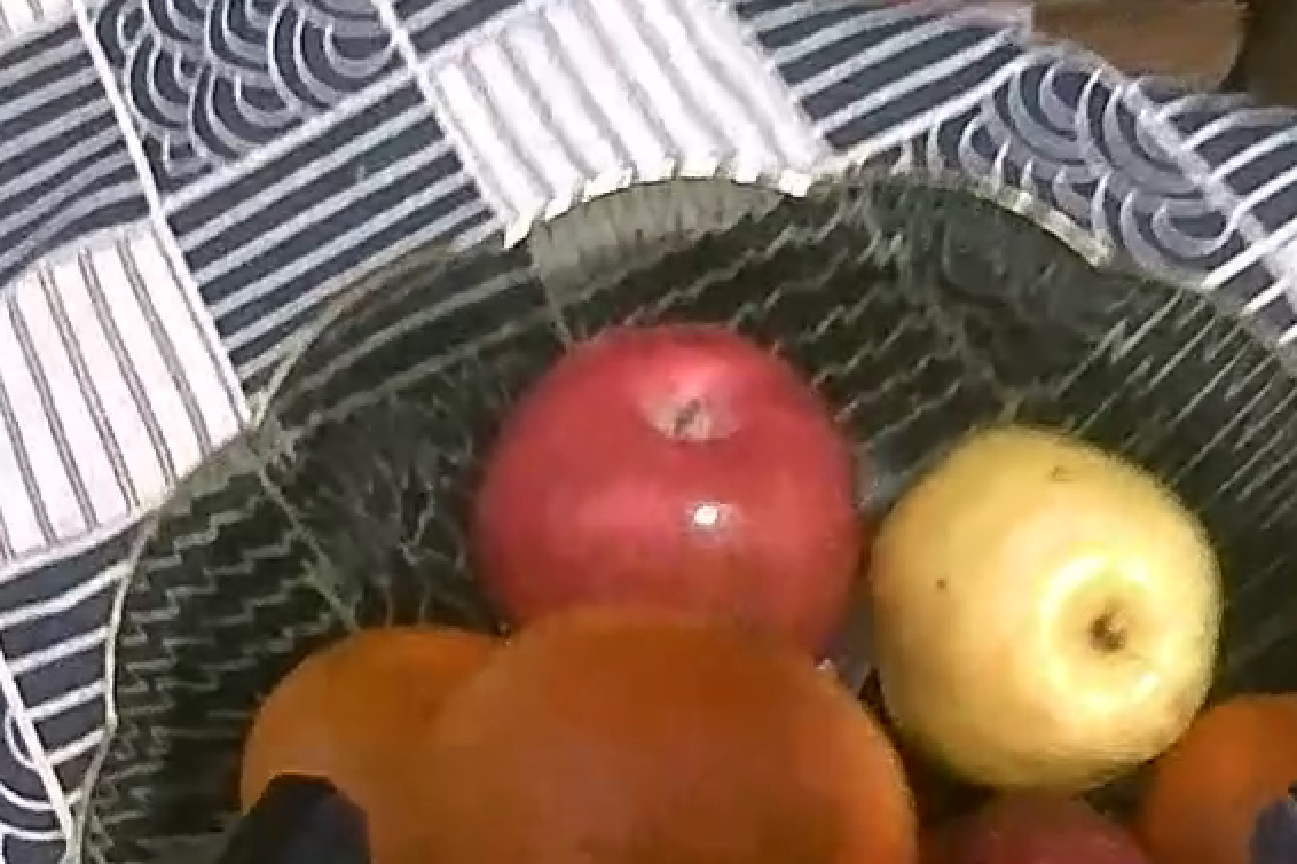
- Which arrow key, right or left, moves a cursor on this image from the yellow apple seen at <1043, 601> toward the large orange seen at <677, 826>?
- Left
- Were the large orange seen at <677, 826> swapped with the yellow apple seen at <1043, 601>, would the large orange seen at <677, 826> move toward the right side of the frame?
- Yes
